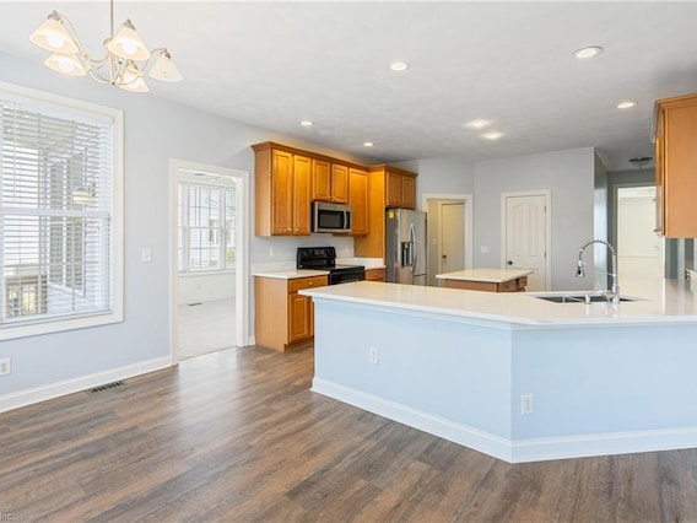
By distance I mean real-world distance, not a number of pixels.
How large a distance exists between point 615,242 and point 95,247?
27.4 ft

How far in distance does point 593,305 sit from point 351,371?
1737mm

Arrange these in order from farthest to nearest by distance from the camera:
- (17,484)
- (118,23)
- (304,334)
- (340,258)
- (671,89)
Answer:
(340,258) > (304,334) > (671,89) > (118,23) > (17,484)

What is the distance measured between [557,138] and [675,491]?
431 centimetres

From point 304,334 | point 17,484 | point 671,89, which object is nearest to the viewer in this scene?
point 17,484

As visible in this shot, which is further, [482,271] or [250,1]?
[482,271]

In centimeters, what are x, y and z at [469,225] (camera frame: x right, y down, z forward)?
(207, -62, 673)

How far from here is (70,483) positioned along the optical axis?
212 centimetres

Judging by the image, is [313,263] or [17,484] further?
[313,263]

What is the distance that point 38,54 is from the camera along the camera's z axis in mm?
3055

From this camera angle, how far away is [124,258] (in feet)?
12.1

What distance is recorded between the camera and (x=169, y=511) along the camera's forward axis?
6.15ft

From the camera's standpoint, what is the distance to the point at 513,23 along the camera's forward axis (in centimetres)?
245

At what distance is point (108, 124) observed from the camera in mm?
3575

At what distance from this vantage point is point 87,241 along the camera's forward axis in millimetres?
3516

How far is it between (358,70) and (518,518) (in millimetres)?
3096

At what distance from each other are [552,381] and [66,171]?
12.9 feet

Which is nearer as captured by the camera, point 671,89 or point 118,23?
point 118,23

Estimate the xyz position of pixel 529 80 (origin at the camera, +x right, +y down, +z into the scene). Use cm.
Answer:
(153, -152, 329)

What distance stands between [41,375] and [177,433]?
1448 millimetres

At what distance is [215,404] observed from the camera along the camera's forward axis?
10.2 ft

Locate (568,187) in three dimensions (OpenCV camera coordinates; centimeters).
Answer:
(326, -110, 576)

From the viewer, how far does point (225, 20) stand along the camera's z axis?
98.3 inches
